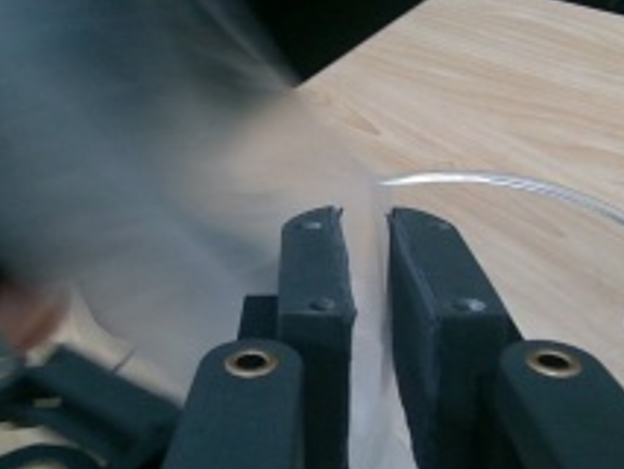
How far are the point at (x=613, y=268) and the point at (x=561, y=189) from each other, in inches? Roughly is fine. 3
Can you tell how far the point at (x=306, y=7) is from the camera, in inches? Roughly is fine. 47
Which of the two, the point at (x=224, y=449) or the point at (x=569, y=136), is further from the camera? point at (x=569, y=136)
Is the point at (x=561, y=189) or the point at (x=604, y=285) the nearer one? point at (x=604, y=285)
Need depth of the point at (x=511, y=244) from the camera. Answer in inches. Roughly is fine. 14
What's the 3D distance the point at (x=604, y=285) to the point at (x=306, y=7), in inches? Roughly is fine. 39
